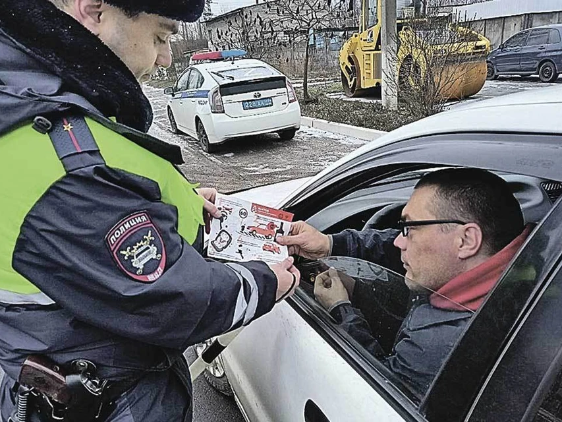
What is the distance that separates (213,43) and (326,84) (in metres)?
11.1

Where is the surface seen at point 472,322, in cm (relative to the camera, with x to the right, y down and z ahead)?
(38, 22, 104)

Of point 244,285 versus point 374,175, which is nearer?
point 244,285

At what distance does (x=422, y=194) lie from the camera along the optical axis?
5.32 feet

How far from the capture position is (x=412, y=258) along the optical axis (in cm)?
162

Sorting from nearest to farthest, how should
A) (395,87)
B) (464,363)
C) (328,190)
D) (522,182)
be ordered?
1. (464,363)
2. (522,182)
3. (328,190)
4. (395,87)

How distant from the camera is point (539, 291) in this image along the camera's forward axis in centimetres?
91

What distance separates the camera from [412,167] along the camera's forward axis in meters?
1.60

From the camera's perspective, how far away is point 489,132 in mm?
1197

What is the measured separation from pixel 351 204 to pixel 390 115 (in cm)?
813

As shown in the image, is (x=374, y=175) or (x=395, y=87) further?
(x=395, y=87)

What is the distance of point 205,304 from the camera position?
3.78 feet

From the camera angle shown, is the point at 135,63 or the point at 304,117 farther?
the point at 304,117

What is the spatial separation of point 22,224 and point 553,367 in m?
0.99

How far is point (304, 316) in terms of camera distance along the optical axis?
164 centimetres

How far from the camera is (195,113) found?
31.3 feet

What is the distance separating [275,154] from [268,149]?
50 cm

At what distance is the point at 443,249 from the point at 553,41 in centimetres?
1559

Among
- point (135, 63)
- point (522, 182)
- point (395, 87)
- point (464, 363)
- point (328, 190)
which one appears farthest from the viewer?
point (395, 87)

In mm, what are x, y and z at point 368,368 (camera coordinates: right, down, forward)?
(213, 383, 1298)

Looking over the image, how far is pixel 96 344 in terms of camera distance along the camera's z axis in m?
1.20

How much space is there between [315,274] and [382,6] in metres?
9.63

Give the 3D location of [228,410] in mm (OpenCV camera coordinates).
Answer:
(-278, 1053, 2826)
